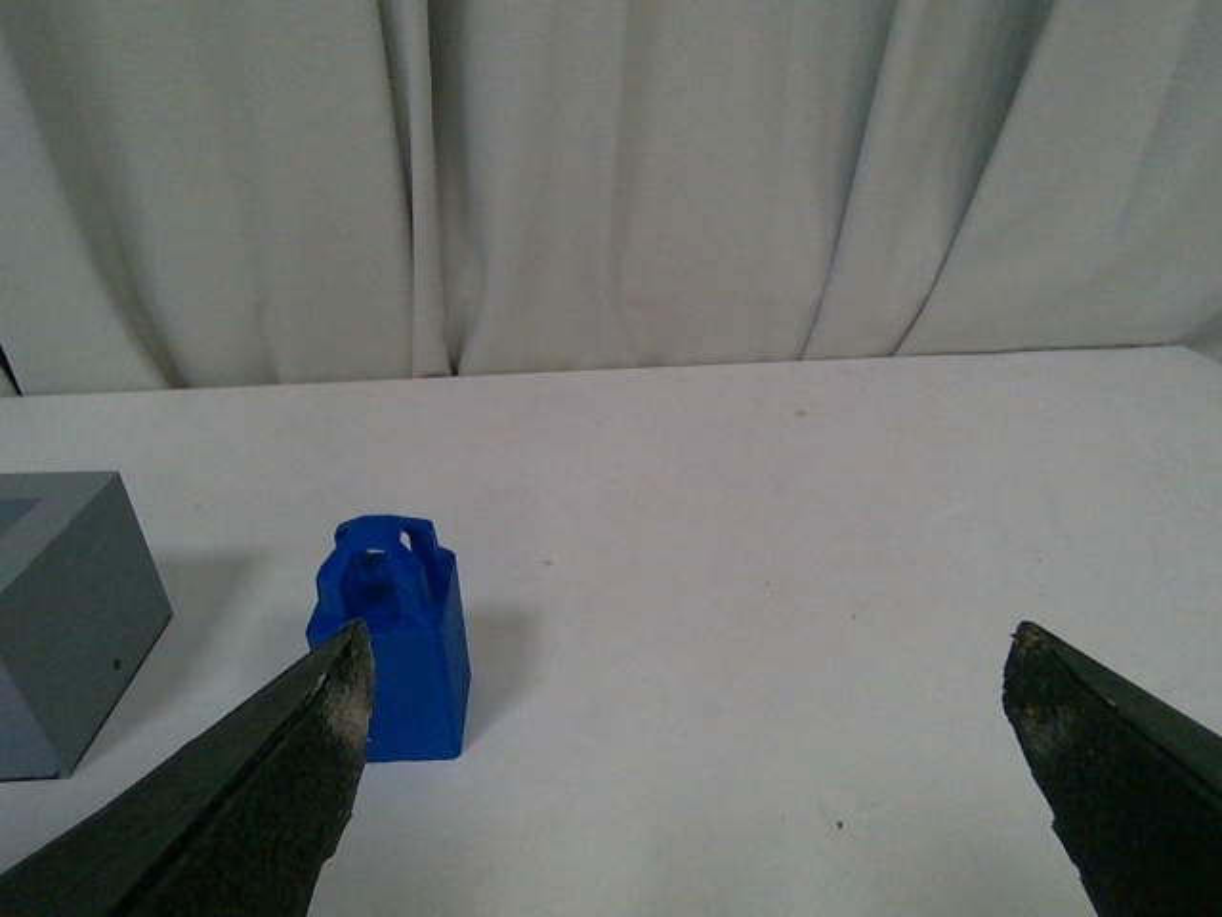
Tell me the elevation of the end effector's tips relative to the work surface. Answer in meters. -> 0.180
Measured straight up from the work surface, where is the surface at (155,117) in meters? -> 0.198
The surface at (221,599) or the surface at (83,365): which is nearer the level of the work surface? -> surface at (221,599)
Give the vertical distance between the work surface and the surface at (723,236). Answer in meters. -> 0.114
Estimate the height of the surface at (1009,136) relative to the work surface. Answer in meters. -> 0.186
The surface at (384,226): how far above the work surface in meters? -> 0.128
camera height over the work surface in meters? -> 0.250
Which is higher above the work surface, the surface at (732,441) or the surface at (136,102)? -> surface at (136,102)
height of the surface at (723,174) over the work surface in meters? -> 0.158
